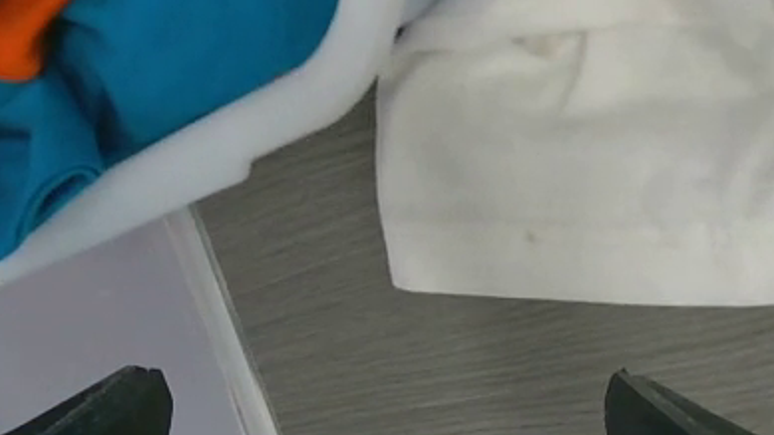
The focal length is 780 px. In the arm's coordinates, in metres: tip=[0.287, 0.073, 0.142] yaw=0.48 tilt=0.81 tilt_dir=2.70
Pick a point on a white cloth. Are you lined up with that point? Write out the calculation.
White cloth: pixel (731, 74)
Spot straight below the gripper: (586, 263)
Gap right in the picture ≈ 0.036 m
Gap up in the picture ≈ 0.058 m
Picture right, in the arm's axes = (cos(yaw), sin(yaw)) = (cos(0.48), sin(0.48)) = (0.887, 0.462)
Picture up, in the arm's axes = (-sin(yaw), cos(yaw)) = (-0.462, 0.887)
Move = gap right × picture right + gap up × picture up = 0.036 × (0.887, 0.462) + 0.058 × (-0.462, 0.887) = (0.005, 0.068) m
New position = tip + move = (0.287, 0.073) + (0.005, 0.068) = (0.292, 0.141) m
Distance to move = √(0.005² + 0.068²) = 0.068 m
Lined up (within 0.02 m)? 0.068 ≥ 0.02, so no
